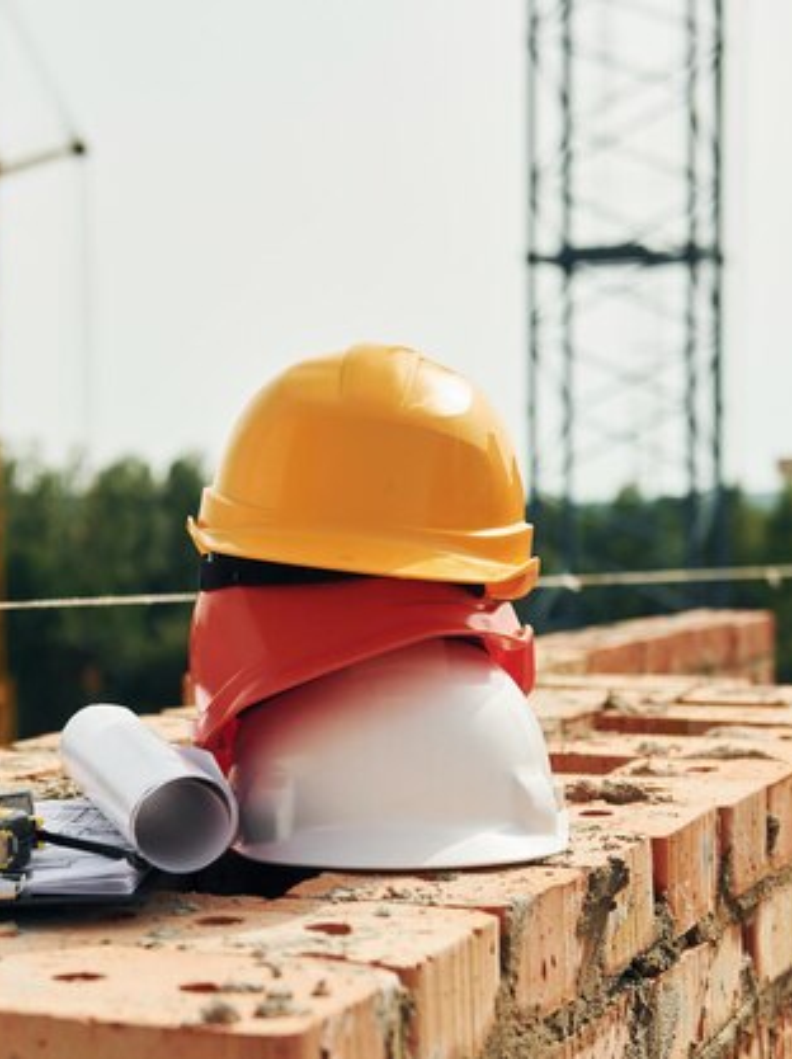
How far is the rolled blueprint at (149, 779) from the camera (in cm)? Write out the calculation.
Opposite edges: (83, 707), (219, 859)
Physical size: about 28.5 cm
Size in the image = sqrt((219 - 83)^2 + (859 - 707)^2) = 204 px
Focal length: about 1860 px
Distance = focal length * physical size / size in the image = 1860 * 28.5 / 204 = 259.9 cm
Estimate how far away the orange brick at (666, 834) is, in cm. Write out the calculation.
Opposite edges: (572, 779), (699, 924)
Physical size: about 31.8 cm
Size in the image = sqrt((699 - 572)^2 + (924 - 779)^2) = 193 px
Distance = focal length * physical size / size in the image = 1860 * 31.8 / 193 = 306.5 cm
